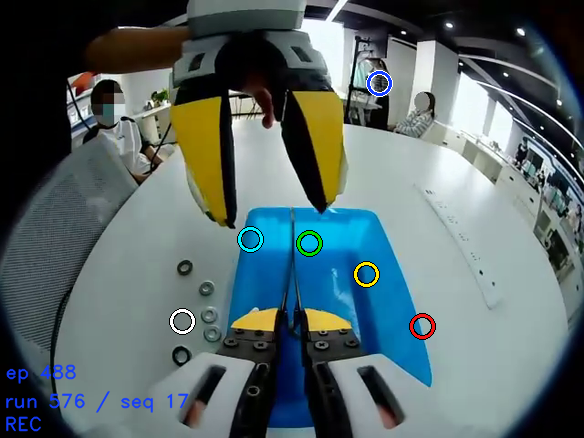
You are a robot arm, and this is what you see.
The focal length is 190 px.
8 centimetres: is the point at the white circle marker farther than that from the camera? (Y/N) Y
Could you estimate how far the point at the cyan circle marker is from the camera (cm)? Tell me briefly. Roughly 15.9 centimetres from the viewpoint.
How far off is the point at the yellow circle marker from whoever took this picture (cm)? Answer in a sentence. I'd estimate 17.0 centimetres.
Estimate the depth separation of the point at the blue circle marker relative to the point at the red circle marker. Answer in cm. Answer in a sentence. It's 141.5 centimetres deeper.
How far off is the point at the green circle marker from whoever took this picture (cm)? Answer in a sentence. The depth is 19.4 centimetres.
